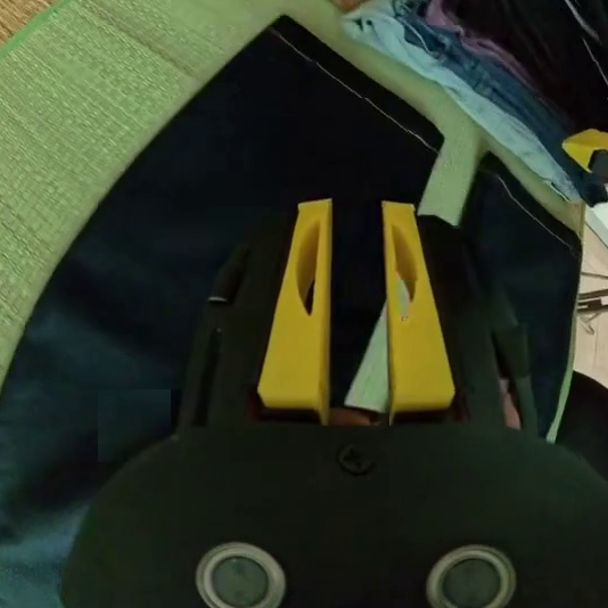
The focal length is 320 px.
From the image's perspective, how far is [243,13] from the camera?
37.0cm

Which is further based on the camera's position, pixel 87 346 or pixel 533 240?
pixel 533 240

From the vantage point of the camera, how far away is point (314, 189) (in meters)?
0.389

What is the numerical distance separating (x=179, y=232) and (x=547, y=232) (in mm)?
666

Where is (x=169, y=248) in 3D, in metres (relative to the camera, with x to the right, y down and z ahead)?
(-0.148, -0.054, 0.336)

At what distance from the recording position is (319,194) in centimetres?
39.0

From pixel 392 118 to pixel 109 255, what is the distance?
0.442 metres

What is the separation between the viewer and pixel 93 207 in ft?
1.020

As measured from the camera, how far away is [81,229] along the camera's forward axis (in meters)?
0.306

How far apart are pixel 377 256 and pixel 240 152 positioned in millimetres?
221

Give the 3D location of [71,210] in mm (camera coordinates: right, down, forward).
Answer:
(-264, -85, 303)

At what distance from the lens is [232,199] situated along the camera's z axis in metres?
0.359

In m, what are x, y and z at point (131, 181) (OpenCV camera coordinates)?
(-0.202, -0.126, 0.324)

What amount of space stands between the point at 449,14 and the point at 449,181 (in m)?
0.283

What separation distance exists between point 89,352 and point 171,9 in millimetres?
484

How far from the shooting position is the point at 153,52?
0.329 meters

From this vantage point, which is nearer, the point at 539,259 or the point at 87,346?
the point at 87,346

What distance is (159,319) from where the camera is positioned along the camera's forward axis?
331 millimetres

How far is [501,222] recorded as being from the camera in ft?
1.586

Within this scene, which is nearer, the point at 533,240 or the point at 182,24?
the point at 182,24

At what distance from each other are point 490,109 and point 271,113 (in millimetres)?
436
